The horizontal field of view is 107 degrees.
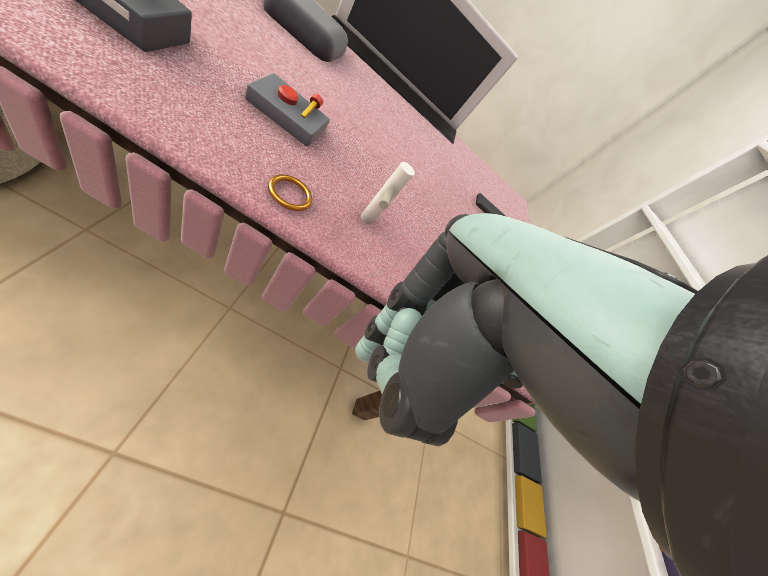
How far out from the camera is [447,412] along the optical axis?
0.084 m

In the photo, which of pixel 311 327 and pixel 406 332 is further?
pixel 311 327

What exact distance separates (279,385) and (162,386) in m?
0.347

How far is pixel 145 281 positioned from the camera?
956 mm

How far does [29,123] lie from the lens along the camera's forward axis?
0.370 m

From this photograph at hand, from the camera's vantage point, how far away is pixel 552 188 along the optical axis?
10.593 feet

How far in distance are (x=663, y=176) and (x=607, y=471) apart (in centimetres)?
306.4

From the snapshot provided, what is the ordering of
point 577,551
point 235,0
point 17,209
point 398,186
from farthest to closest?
point 577,551
point 17,209
point 235,0
point 398,186

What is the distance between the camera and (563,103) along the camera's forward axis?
107.39 inches

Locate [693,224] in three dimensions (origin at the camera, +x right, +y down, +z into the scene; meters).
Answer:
(1.652, -0.339, 1.507)

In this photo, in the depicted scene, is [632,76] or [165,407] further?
[632,76]

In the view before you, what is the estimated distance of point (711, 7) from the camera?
2108 mm

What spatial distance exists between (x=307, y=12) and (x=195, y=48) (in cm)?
35.3

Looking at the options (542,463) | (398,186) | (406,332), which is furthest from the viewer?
(542,463)

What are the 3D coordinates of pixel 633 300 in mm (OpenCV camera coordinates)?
(44, 2, 50)

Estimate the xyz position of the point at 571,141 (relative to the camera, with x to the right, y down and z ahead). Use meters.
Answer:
(1.948, -1.522, 2.932)

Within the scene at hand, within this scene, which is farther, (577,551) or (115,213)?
(577,551)

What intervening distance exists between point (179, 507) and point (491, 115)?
3.648m

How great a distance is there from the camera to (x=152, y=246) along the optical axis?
1017mm

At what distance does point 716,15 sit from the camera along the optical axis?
6.982 feet

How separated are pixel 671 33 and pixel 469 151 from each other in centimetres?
274.8

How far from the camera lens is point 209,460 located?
840 millimetres

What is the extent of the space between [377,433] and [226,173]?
3.597 ft
